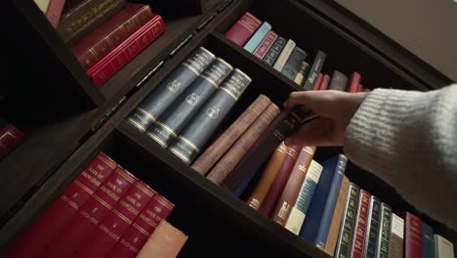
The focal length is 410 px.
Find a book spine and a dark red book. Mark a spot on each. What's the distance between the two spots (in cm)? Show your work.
Book spine: at (266, 147), depth ≈ 94.7 cm
Dark red book: at (110, 34), depth ≈ 88.5 cm
Offset in the image plane ≈ 42.1 cm
Depth offset = 94.7 - 88.5 = 6.2 cm
Total distance = √(offset in the image plane² + depth offset²) = √(42.1² + 6.2²) = 42.6 cm
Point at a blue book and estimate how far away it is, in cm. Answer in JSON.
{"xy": [331, 201], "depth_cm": 101.2}
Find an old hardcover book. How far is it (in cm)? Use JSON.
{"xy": [209, 117], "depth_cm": 94.5}
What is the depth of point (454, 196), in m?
0.67
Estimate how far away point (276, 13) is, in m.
1.33
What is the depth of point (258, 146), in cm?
93.8
